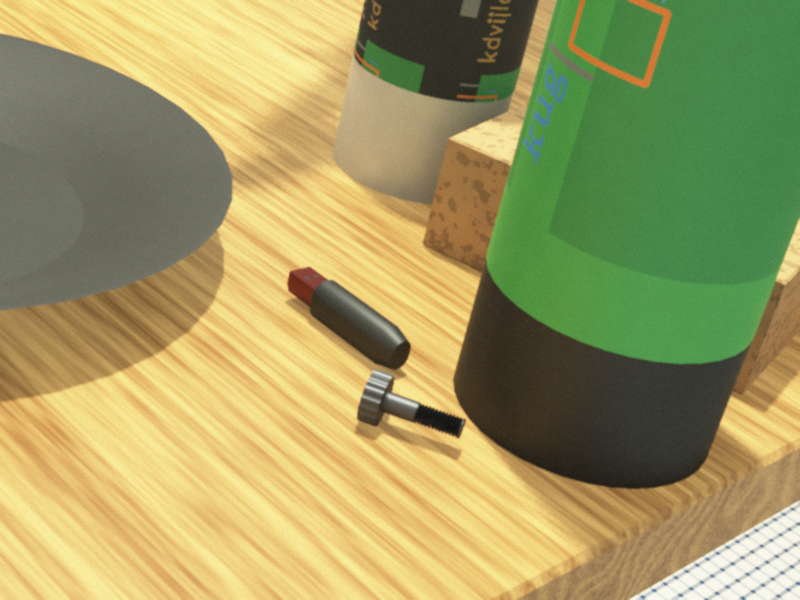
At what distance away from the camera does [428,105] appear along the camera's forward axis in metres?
0.500

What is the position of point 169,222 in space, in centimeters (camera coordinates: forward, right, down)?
(42.7, -6.8, -2.3)

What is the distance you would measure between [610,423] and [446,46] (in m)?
0.169

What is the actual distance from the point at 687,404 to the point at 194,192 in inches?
6.42

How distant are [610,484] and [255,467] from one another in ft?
0.313

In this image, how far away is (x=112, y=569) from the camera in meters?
0.315

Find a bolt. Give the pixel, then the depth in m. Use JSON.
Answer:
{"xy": [402, 407], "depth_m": 0.381}

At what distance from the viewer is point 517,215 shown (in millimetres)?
374

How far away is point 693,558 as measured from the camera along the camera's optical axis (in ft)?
1.346

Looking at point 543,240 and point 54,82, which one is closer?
point 543,240

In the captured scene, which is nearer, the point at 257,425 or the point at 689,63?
the point at 689,63

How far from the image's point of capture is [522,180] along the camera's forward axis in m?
0.372

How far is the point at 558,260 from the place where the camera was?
36.3 cm

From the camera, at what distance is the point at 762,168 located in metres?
0.344

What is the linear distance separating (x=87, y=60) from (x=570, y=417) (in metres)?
0.229

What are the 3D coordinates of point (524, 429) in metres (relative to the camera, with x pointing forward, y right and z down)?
(0.384, 0.033, 0.034)

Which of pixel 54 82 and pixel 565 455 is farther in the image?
pixel 54 82

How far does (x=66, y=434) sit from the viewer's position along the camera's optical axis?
0.354 metres
